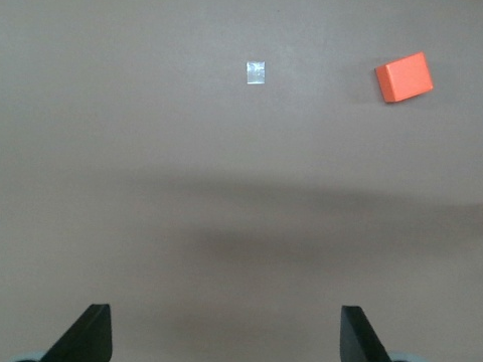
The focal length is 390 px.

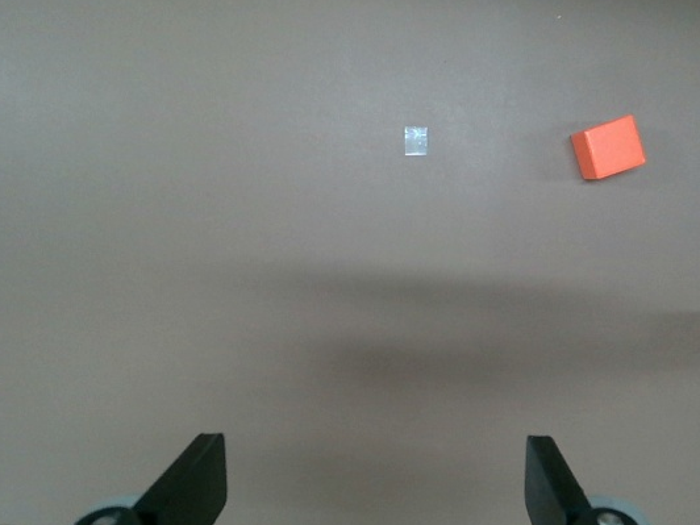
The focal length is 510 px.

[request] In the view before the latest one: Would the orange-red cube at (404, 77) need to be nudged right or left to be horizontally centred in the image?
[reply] left
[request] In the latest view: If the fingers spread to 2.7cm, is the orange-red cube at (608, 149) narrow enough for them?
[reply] Nope.
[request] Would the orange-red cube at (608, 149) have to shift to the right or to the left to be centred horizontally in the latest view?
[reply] left
